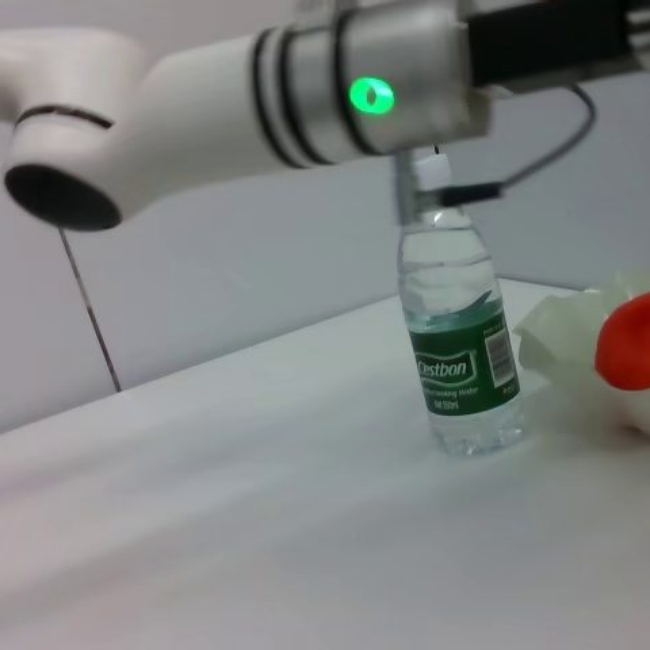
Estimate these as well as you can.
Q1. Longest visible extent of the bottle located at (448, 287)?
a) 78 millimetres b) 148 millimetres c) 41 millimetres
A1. b

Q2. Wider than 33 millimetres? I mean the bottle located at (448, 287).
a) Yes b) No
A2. a

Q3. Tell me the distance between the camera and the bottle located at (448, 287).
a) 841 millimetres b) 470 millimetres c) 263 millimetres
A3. b

